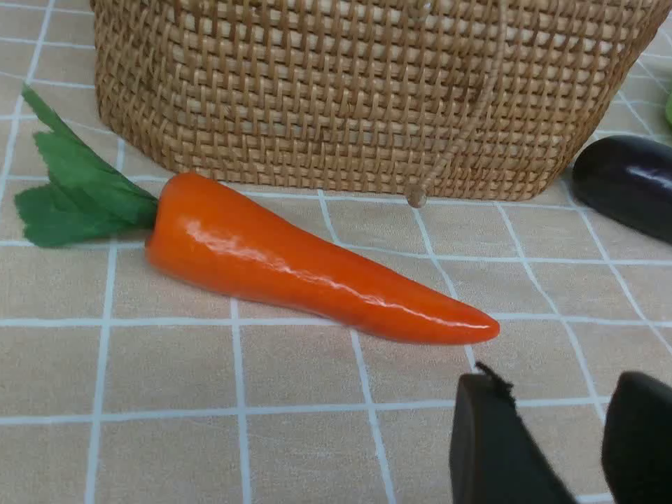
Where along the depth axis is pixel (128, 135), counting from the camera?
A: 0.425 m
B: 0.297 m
B
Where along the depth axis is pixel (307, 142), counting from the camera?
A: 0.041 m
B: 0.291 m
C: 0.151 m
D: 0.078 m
B
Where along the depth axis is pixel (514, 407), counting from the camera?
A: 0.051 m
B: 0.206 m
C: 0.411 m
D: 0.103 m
D
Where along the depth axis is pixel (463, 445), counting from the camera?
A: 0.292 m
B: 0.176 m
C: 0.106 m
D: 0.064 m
C
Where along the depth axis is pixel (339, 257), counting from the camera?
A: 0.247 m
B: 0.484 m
A
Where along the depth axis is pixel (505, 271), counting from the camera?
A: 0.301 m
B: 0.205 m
A
